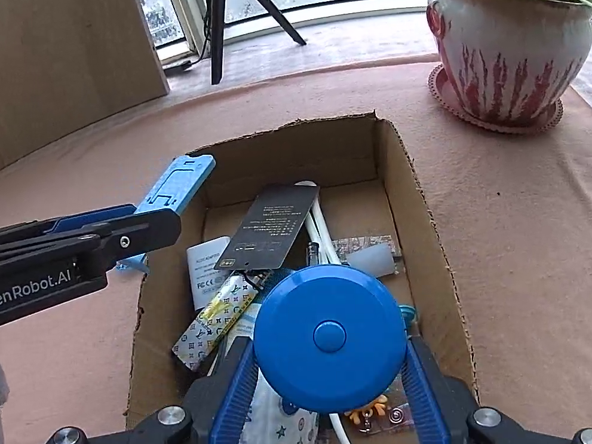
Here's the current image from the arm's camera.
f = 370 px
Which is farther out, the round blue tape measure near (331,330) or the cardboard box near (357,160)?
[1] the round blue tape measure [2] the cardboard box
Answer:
[2]
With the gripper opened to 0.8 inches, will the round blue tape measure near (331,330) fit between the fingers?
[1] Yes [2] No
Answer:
[2]
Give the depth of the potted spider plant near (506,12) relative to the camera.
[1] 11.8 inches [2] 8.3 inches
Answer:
[2]
